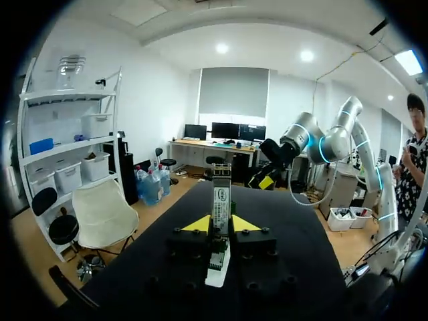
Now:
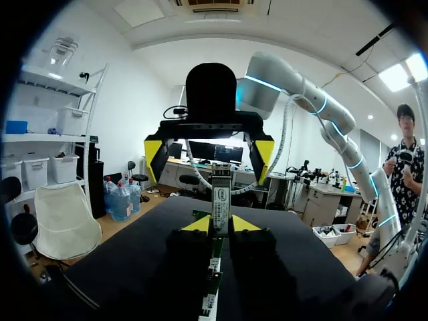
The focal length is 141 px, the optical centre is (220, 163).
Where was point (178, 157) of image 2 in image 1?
[204, 138]
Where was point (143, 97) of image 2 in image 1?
[162, 87]
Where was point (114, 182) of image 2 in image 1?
[144, 169]
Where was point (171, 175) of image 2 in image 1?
[198, 156]
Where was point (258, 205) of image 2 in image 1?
[282, 183]
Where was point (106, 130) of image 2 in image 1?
[131, 124]
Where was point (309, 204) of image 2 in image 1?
[329, 184]
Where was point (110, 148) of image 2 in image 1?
[137, 139]
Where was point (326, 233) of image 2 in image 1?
[342, 214]
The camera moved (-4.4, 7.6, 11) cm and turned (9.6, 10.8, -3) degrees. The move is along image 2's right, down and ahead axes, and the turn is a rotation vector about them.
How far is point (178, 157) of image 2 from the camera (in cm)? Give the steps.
In image 1: (204, 138)
Lens distortion: small
With the camera's turn undone = (204, 138) rotated by (-9.6, -10.8, 3) degrees = (177, 160)
Shift in y = 160 - 157 = 3 px, too small to triangulate
Depth by eye ≈ 322.7 cm
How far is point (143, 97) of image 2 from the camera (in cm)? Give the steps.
In image 1: (162, 87)
Lens distortion: too large to triangulate
Depth by eye ≈ 226.0 cm
